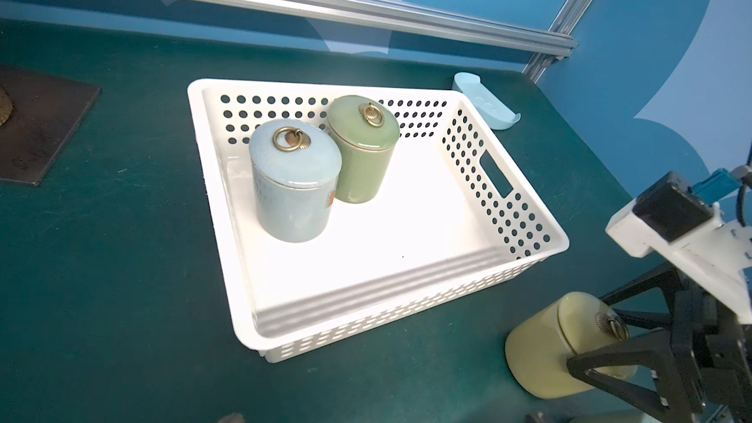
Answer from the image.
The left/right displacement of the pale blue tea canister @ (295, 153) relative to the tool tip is 3.0 inches to the left.
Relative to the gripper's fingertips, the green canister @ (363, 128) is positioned 0.9 inches to the left, 2.5 inches up and 9.6 inches forward.
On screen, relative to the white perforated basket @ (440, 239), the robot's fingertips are lower.
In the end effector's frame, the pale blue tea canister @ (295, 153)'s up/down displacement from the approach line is 2.0 inches up.
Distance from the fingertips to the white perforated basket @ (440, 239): 11.2 inches.
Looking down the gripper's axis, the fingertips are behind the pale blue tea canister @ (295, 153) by 7.4 inches.
